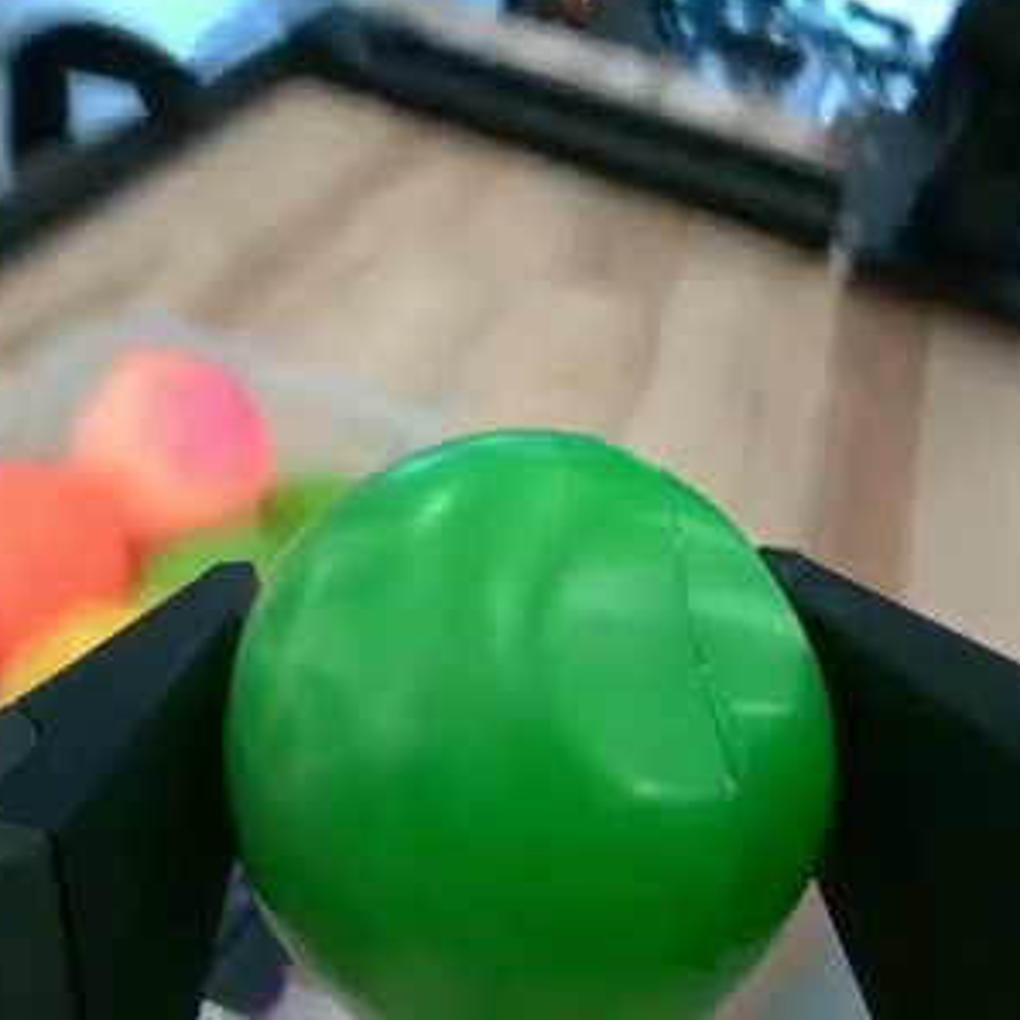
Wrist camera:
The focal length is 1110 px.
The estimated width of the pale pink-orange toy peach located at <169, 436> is 4.3 cm.
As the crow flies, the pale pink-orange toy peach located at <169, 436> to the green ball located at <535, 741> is 20.9 cm.
